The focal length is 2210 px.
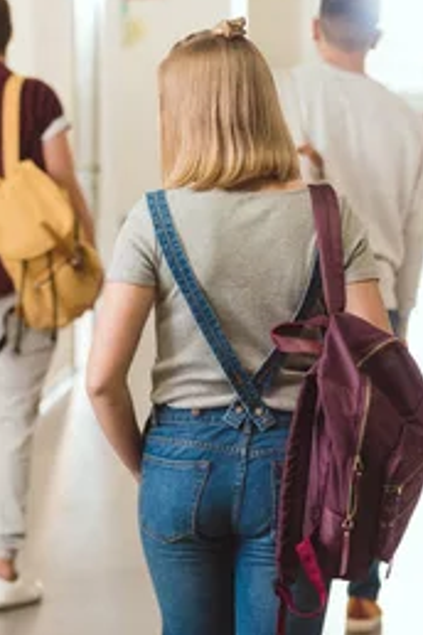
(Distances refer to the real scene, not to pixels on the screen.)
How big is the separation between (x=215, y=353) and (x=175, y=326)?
0.26 feet

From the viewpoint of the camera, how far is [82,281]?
18.7ft

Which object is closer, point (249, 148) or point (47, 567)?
point (249, 148)

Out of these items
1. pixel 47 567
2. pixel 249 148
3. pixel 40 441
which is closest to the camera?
pixel 249 148

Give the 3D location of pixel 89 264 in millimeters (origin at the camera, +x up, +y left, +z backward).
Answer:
(137, 315, -5728)

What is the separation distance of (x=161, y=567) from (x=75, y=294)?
2334 millimetres

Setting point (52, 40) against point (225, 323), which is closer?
point (225, 323)

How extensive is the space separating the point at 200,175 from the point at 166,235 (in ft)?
0.34

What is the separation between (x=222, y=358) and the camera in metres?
3.35

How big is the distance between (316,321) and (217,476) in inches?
11.0

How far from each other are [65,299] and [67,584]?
3.21 feet

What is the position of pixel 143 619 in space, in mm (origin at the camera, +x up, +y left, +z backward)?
(-803, 180, -5879)

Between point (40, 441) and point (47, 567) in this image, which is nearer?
point (47, 567)

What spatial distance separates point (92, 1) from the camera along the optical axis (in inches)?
441

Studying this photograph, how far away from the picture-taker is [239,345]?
11.0ft

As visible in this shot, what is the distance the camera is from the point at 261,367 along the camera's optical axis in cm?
336

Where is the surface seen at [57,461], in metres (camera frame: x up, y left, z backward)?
(-0.54, 0.58, -8.35)

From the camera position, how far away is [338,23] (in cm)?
517

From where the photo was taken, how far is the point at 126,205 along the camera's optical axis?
1875cm

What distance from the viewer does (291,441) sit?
3252 mm

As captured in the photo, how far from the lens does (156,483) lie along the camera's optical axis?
339cm

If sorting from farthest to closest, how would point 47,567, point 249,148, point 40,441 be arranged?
point 40,441
point 47,567
point 249,148

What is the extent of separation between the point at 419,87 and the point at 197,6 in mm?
21749
